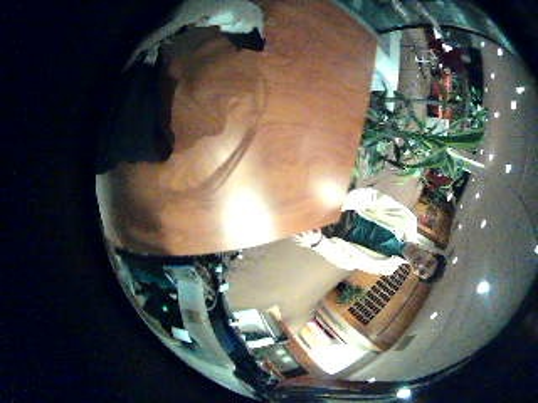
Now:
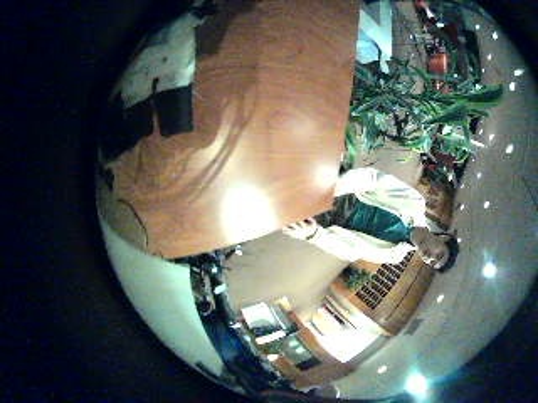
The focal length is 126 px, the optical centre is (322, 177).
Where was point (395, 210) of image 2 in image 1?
[391, 227]
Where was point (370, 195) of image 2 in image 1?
[369, 212]
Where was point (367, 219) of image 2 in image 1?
[365, 233]
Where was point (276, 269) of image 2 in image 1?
[273, 277]
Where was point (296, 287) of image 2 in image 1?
[290, 297]
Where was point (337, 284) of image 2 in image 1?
[329, 299]
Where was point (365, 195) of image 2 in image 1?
[365, 212]
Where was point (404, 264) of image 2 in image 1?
[397, 279]
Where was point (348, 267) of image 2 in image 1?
[343, 283]
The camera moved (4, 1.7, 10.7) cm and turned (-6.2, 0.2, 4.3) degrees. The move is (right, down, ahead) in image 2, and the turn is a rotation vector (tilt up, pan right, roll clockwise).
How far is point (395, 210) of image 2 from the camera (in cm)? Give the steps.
Match in image 1: (391, 227)
Lens distortion: too large to triangulate
Estimated depth ≈ 56.9 cm
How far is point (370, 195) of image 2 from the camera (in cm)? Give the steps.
Match in image 1: (369, 212)
Lens distortion: small
Without the rotation = (369, 212) rotated by (6.2, -0.2, -4.3) degrees = (369, 194)
Parallax in x = 369 − 370 = -1 px, too small to triangulate
Estimated depth ≈ 63.7 cm
